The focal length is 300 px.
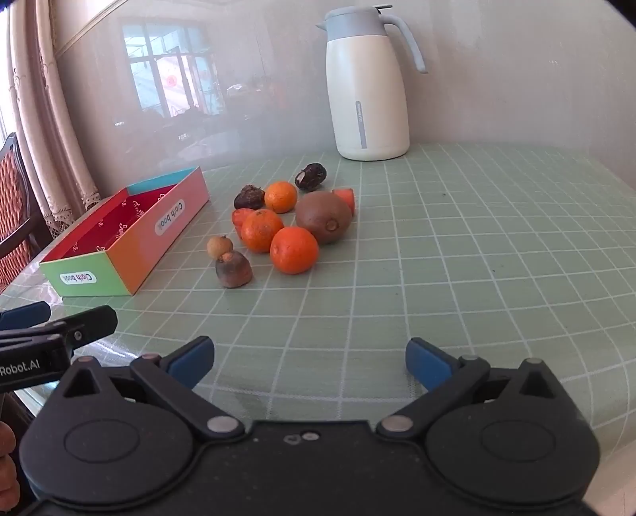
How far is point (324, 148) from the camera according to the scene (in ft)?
1.79

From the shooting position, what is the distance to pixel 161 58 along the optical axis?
0.46 metres

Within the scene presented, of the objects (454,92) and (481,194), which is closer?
(481,194)

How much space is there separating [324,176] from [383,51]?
8.59 inches

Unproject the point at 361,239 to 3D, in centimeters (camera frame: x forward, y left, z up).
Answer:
(26.3, -4.4, 2.8)

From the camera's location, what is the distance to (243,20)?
407mm

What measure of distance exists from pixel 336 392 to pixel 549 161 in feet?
1.67

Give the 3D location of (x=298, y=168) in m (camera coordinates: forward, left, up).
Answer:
(0.468, 0.022, 0.169)

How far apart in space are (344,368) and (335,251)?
121mm

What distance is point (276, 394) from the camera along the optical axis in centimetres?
15.0

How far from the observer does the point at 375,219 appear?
28.8cm

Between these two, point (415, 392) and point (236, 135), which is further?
point (236, 135)

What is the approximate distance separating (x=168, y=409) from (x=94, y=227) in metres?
0.43

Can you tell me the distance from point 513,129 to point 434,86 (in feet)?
0.60

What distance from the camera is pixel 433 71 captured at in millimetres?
412

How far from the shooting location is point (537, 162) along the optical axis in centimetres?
35.4

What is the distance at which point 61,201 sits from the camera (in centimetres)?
59.0

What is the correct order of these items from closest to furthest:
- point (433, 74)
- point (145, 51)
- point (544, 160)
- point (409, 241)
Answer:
point (409, 241), point (544, 160), point (433, 74), point (145, 51)

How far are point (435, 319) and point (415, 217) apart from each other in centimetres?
13.6

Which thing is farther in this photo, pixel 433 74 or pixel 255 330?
pixel 433 74

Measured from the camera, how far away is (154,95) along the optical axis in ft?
1.72

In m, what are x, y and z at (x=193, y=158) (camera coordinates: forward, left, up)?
(0.609, 0.274, 0.260)

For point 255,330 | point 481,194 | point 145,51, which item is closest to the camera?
point 255,330
